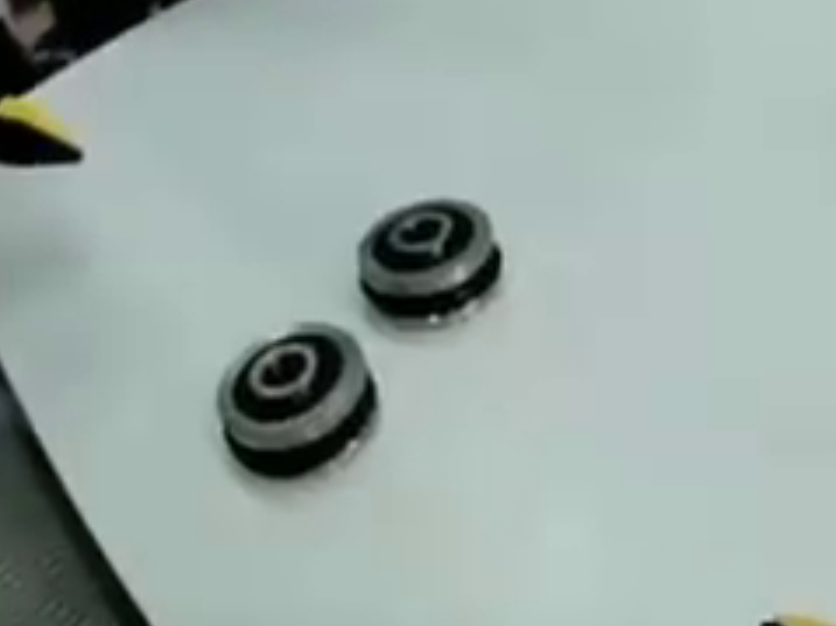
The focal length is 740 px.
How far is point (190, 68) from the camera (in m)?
0.495
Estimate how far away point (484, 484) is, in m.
0.172
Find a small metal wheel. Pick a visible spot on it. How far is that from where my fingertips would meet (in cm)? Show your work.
Where the fingertips would meet: pixel (398, 605), depth ~ 12.5 cm
Small metal wheel: pixel (295, 400), depth ~ 18.6 cm
Forward = object depth - fingertip depth = 18.6 - 12.5 = 6.1 cm
Right of the fingertips ~ -2.5 cm
Down from the fingertips ~ -2.8 cm
Straight-line distance = sqrt(forward**2 + right**2 + down**2) = sqrt(6.1**2 + (-2.5)**2 + (-2.8)**2) = 7.2 cm
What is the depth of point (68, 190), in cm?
38.8
